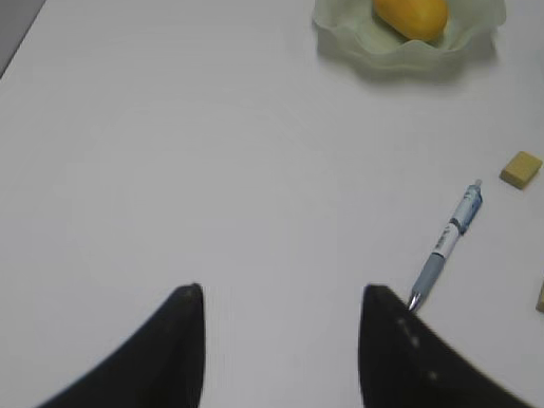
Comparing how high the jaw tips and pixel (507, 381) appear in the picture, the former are higher.
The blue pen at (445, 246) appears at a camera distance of 407 mm.
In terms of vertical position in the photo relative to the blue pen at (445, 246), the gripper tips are further down.
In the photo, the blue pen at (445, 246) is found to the right of the gripper.
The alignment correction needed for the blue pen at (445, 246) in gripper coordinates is 133 mm right and 120 mm down.
